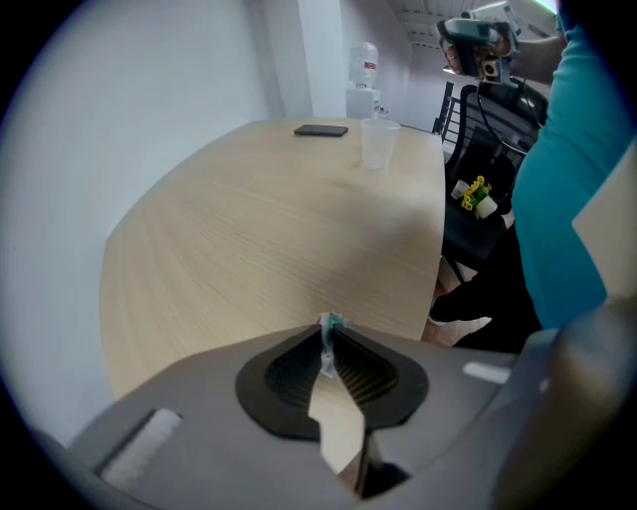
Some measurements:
<question>Please report how much more distance separates the camera from point x=390, y=152 than from point x=218, y=287.</question>
<answer>7.6 centimeters</answer>
<question>What distance separates the cup at pixel x=376, y=145 from the camera?</question>
<answer>21.4 centimeters</answer>
<question>distance from camera to point x=310, y=264?</question>
<answer>15.5 centimeters</answer>
<question>Camera distance of point x=421, y=238?</question>
<answer>15.9 centimeters</answer>
